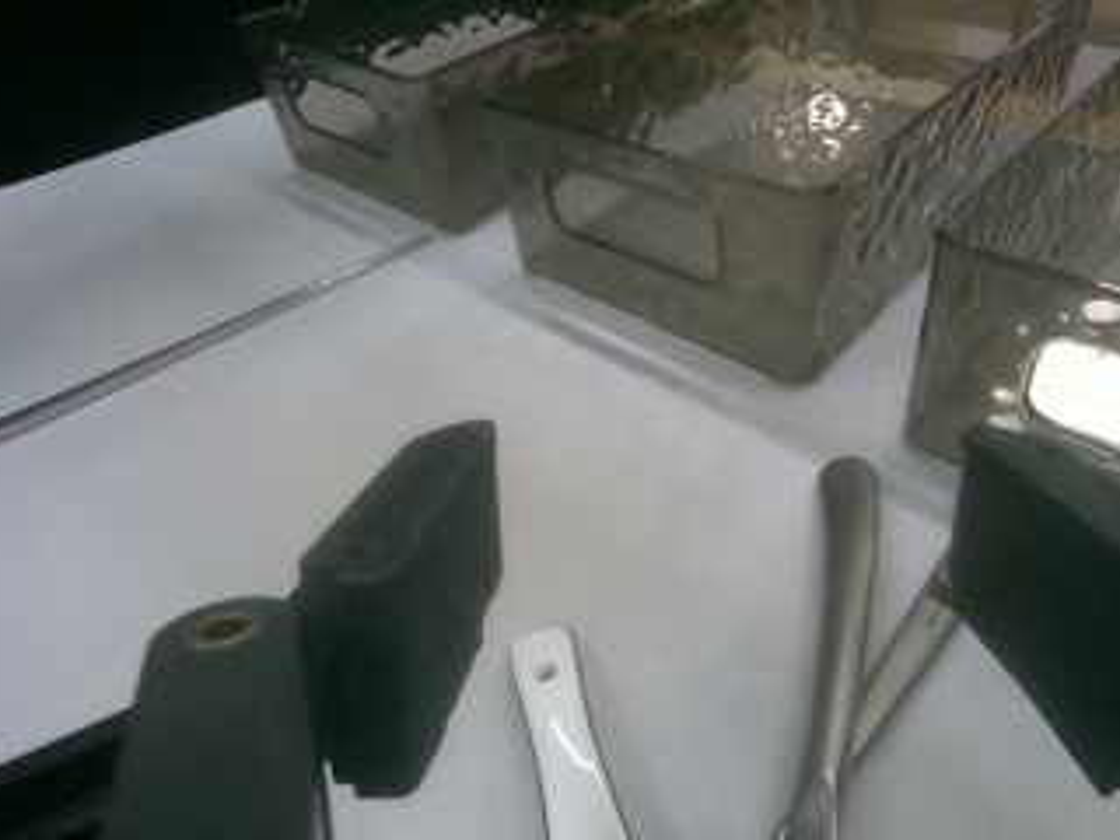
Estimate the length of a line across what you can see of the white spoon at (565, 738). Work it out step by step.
True size ≈ 1.5 cm
Endpoints: (532, 748), (593, 731)
Size in pixels = √((593 - 532)² + (748 - 731)²) = 63 px
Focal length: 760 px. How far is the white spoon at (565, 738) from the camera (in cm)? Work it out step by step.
Distance from the camera = focal length · true size / size in pixels = 760 · 1.5 / 63 = 18.1 cm
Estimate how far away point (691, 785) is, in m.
0.179
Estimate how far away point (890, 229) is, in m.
0.272
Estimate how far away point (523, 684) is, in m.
0.194
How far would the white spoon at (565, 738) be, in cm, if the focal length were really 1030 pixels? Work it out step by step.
Distance from the camera = focal length · true size / size in pixels = 1030 · 1.5 / 63 = 24.5 cm
